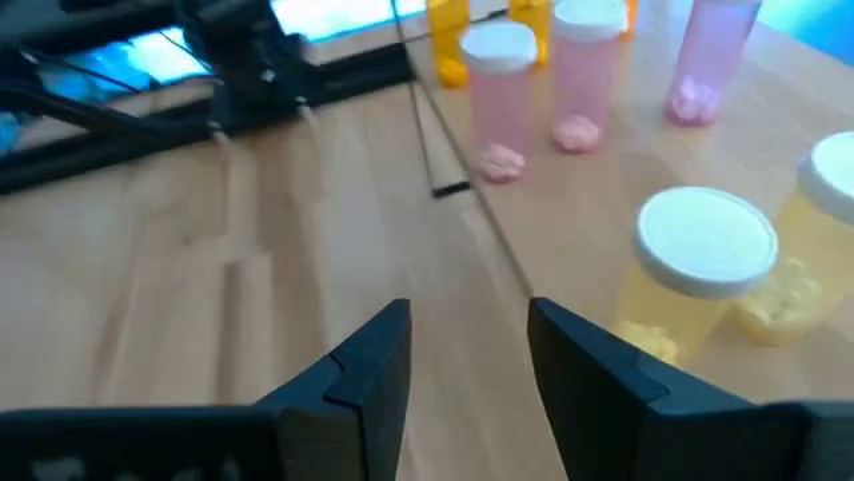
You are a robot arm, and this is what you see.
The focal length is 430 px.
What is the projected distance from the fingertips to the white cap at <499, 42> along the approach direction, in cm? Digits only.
7
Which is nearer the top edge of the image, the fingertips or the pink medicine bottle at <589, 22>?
the pink medicine bottle at <589, 22>
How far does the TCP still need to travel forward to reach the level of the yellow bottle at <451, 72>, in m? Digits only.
0.17
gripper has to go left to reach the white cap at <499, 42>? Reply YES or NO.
NO
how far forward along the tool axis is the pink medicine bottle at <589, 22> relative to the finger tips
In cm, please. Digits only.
8
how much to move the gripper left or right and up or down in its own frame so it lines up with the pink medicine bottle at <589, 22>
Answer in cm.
right: 4 / up: 7
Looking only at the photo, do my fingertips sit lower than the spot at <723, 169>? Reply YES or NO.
YES
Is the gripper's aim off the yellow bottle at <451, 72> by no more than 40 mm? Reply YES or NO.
NO
